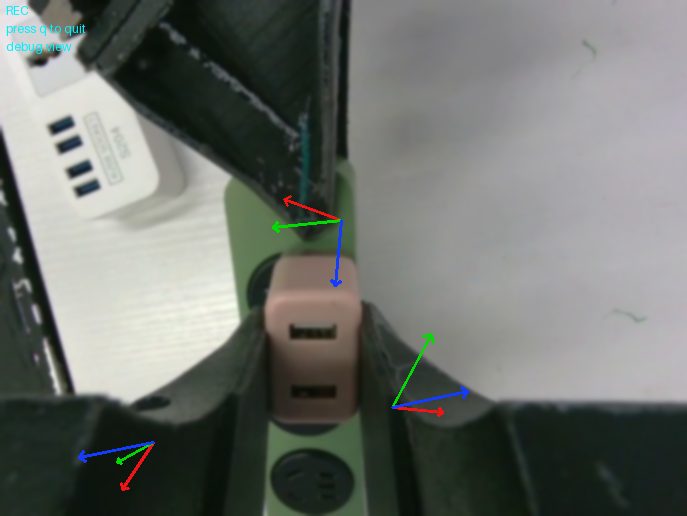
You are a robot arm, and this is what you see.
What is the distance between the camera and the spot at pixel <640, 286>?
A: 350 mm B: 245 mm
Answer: B
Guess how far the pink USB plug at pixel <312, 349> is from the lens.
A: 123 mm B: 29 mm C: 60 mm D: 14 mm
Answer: A
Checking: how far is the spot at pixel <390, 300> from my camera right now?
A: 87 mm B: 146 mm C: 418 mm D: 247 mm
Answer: D
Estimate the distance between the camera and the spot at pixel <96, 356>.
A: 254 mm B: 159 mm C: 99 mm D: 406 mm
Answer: A
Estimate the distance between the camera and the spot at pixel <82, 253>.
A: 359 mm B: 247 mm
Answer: B
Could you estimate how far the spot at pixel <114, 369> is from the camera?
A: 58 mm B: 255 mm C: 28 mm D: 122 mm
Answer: B
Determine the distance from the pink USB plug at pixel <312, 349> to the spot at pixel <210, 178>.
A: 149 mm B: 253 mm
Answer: A
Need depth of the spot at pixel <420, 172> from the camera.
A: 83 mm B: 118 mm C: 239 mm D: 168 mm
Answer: C
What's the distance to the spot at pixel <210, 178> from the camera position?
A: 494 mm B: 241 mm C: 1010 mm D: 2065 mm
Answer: B
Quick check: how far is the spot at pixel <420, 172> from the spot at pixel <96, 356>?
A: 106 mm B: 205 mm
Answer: B
